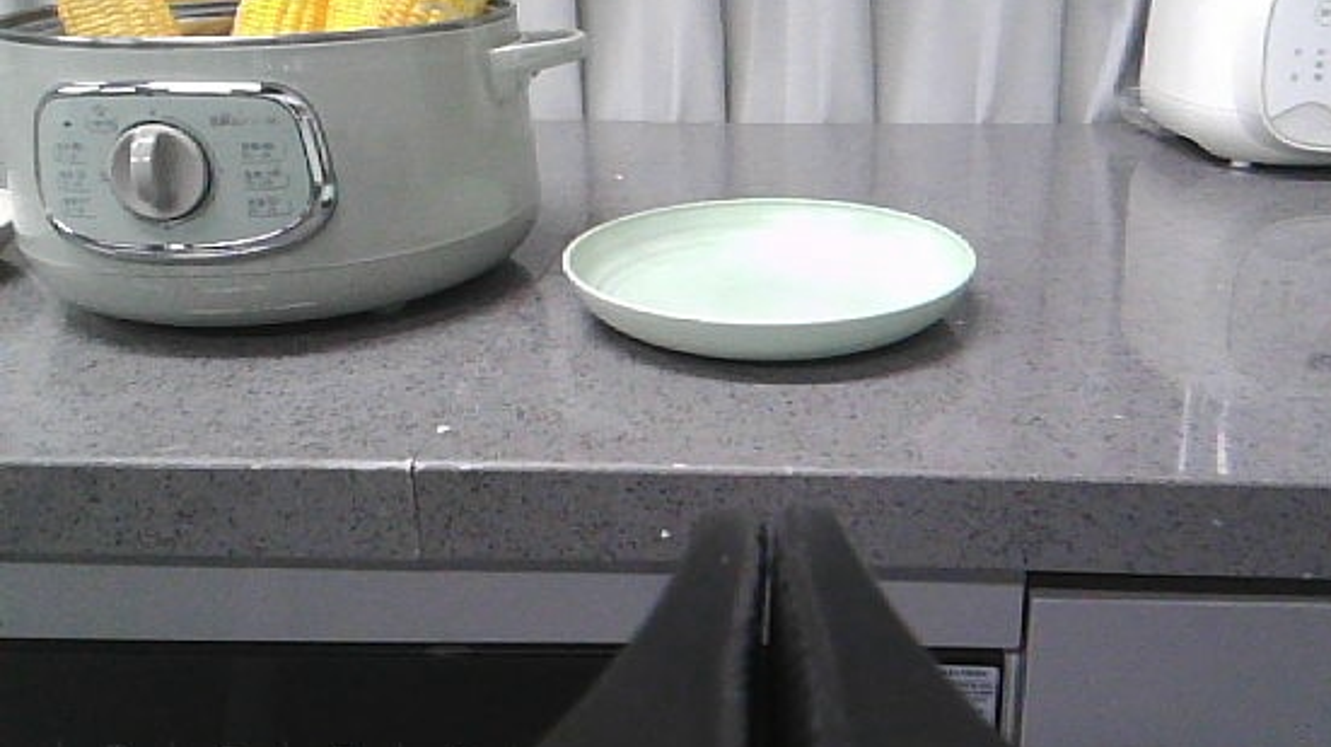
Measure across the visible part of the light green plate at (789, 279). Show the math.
Real span ≈ 18.7 cm
Endpoints: (571, 279), (967, 279)
Span in pixels = 967 − 571 = 396 px
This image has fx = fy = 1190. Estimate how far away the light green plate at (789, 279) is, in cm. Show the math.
Depth = focal length × real span / span in pixels = 1190 × 18.7 / 396 = 56.2 cm
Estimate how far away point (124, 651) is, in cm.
47.7
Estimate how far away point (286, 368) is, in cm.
51.3
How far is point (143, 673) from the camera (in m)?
0.480
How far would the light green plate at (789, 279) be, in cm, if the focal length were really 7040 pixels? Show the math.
Depth = focal length × real span / span in pixels = 7040 × 18.7 / 396 = 332.4 cm
